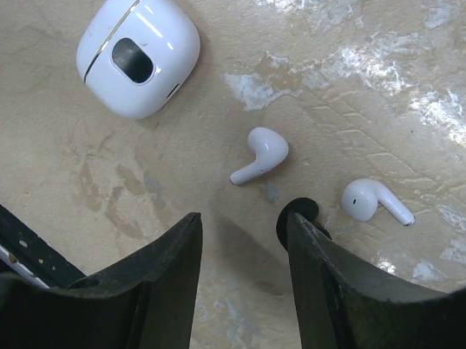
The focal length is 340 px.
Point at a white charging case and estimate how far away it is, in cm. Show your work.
Location: (139, 46)
Edges: (98, 97), (175, 4)
Apparent size = sqrt((175 - 98)**2 + (97 - 4)**2) = 121 px
Real size ~ 5.1 cm
Distance = focal length * real size / apparent size = 340 * 5.1 / 121 = 14.3 cm
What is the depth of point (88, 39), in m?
0.14
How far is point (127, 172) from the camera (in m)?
0.18
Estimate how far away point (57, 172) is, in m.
0.19
